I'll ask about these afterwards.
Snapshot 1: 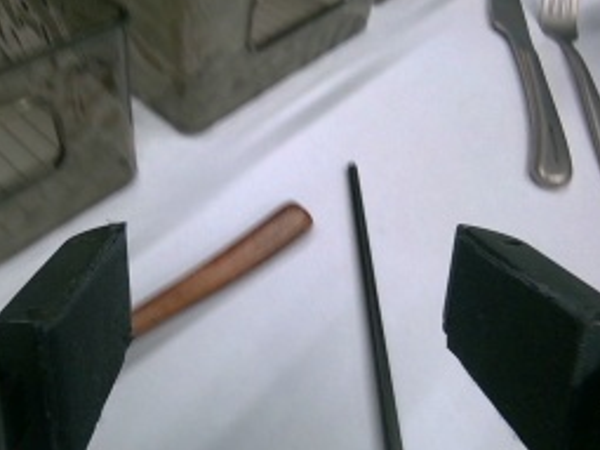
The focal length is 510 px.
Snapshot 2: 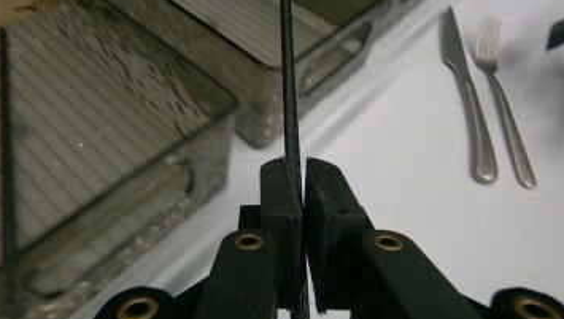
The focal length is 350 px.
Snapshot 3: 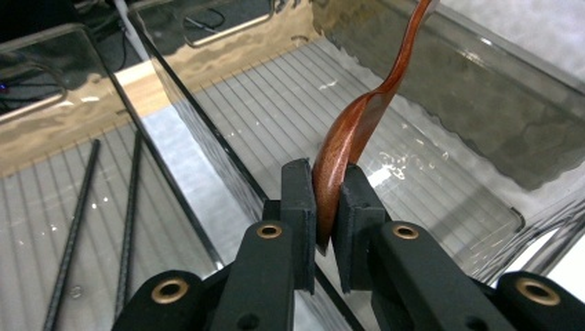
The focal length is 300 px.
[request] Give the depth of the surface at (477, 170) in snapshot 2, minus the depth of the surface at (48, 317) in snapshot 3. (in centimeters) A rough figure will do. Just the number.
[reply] 10
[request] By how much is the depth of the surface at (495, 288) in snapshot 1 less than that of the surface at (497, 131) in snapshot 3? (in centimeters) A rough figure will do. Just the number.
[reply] 10
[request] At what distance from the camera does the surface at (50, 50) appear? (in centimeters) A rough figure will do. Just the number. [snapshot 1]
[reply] 14
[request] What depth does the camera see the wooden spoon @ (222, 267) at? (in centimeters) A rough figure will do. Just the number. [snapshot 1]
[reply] 19
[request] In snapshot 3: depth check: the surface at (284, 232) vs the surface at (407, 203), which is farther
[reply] surface at (407, 203)
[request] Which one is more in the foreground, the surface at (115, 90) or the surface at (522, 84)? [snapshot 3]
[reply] surface at (522, 84)
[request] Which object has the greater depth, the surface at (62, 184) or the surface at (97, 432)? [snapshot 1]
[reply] surface at (62, 184)
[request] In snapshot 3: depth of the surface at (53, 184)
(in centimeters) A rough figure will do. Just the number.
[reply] 21
